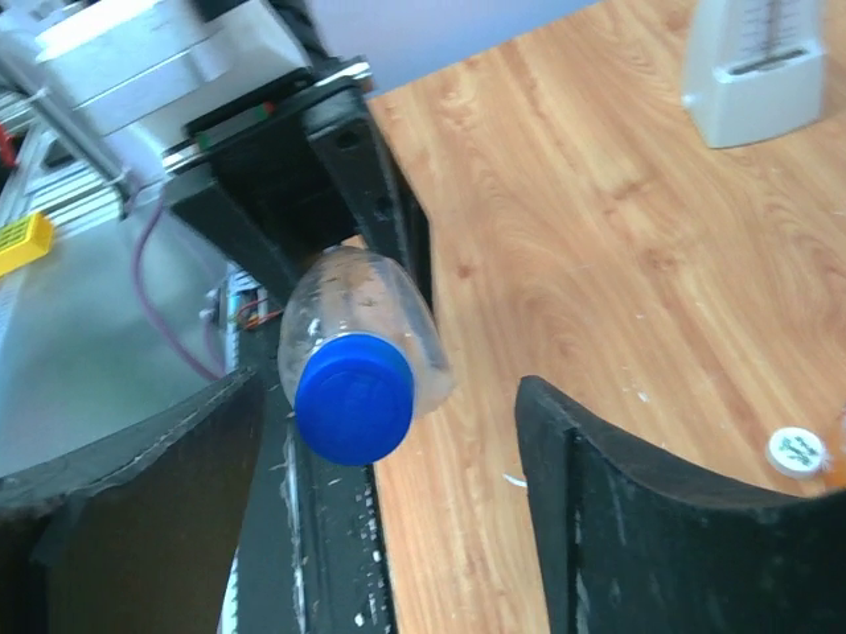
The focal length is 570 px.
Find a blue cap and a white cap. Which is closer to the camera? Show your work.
Blue cap: at (356, 392), depth: about 13.5 cm
White cap: at (796, 452), depth: about 34.8 cm
Comparison: 13.5 < 34.8
Closer to the camera: blue cap
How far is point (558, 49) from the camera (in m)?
0.681
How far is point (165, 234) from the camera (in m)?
0.737
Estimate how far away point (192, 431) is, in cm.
10.7
